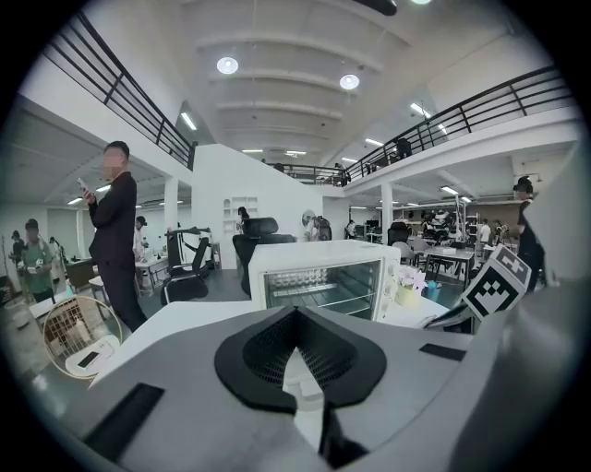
1. Please report the distance between the lens and point (347, 275). Answer in meters.
Depth: 0.53 m.
2. From the camera's viewpoint, is point (228, 180) closer in than point (301, 110)?
Yep
3. If you measured straight from point (228, 180) to point (279, 203) with a ruler, what would you get (meters)?
roughly 1.68 m
4. Give the depth of point (229, 129) relative to the camera. Answer in meters.
Somewhere near 5.71 m.
5. Give me the range from the camera to point (229, 212). Answer in meters.
It's roughly 3.76 m from the lens.
6. Point (279, 203) is less than 2 m from camera, true?
Nope
7. does the camera sit more than 2.1 m from point (399, 147)
Yep
